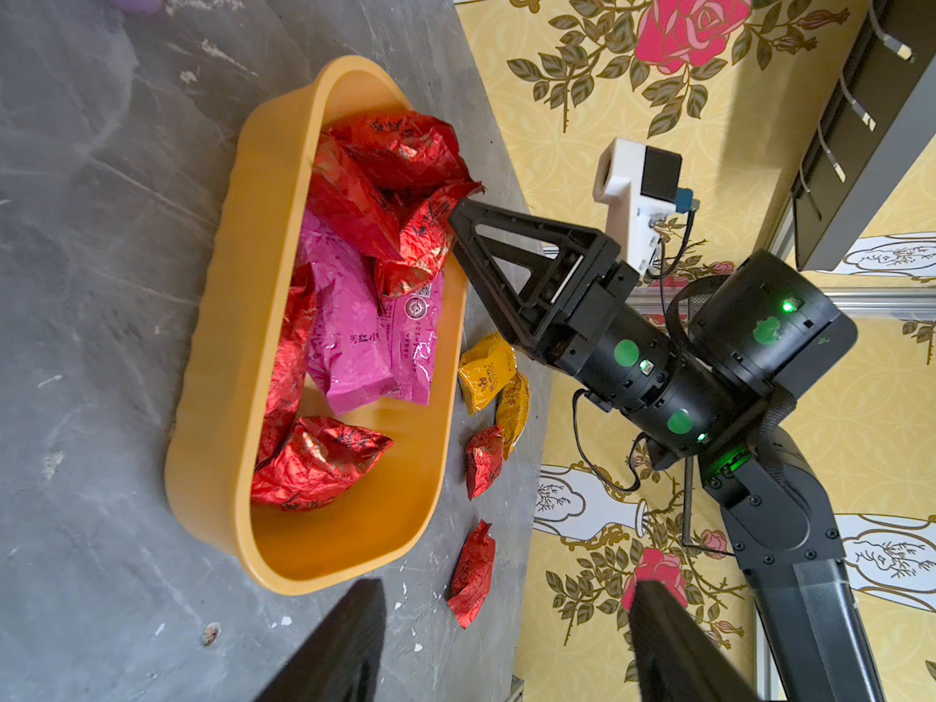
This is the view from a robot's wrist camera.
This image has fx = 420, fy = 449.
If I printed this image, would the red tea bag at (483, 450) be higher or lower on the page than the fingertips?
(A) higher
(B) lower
(A)

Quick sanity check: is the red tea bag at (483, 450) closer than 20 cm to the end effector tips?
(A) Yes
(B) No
(B)

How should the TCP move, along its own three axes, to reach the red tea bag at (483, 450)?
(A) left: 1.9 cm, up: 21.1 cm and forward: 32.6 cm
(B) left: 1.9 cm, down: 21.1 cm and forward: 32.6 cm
(B)

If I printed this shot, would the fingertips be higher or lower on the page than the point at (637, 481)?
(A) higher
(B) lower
(B)

